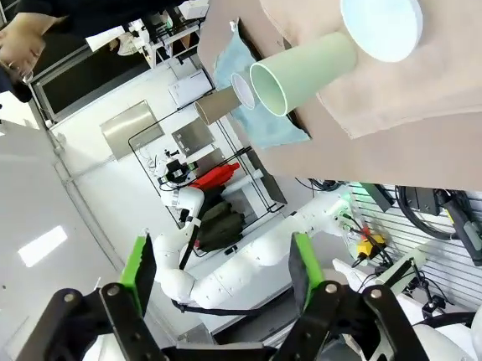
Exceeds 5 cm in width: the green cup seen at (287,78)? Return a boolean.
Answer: True
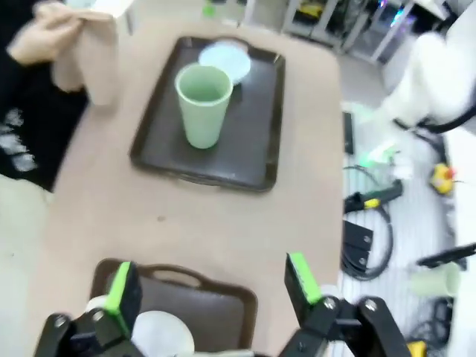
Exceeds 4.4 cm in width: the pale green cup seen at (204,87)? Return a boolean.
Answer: True
